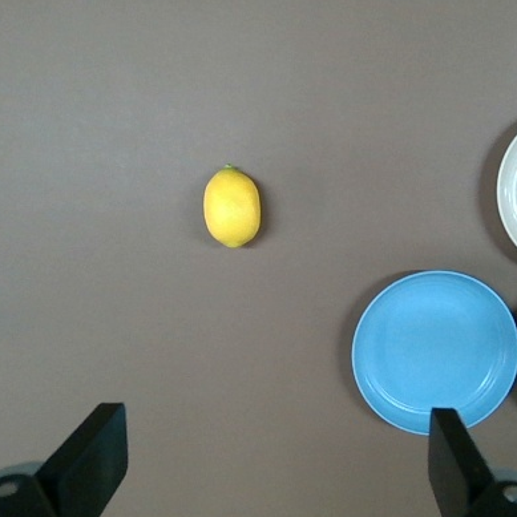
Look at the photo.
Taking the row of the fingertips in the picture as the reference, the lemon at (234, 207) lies above it.
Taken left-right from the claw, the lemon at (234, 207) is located 7.3 cm to the left.
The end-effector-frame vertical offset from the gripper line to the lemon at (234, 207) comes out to 6.0 cm up.
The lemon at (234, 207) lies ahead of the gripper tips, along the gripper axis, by 39.6 cm.
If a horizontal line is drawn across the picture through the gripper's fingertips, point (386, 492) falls below it.
